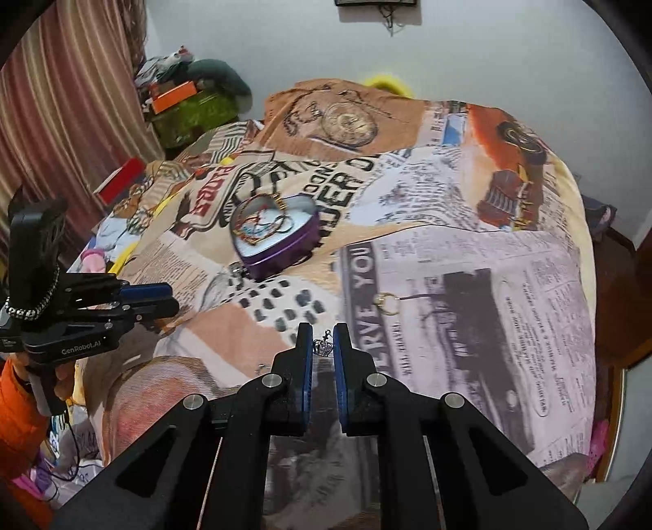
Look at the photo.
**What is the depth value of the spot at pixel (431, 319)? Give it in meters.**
0.175 m

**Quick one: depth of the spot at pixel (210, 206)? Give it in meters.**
0.334 m

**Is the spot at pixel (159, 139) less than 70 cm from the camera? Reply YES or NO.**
NO

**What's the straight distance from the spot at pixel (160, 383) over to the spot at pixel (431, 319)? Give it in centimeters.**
20.8 cm

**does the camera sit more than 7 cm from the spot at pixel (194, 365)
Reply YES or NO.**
YES

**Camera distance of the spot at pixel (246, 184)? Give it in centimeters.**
34.3 cm

